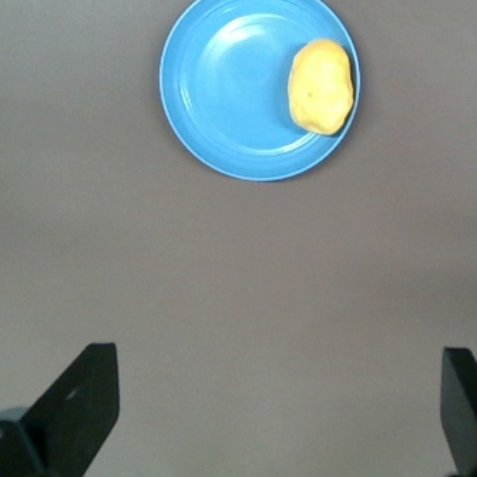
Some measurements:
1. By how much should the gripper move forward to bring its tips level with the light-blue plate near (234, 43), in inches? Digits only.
16.4
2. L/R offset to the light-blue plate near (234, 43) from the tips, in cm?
left 7.4
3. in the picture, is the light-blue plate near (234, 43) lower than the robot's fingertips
no
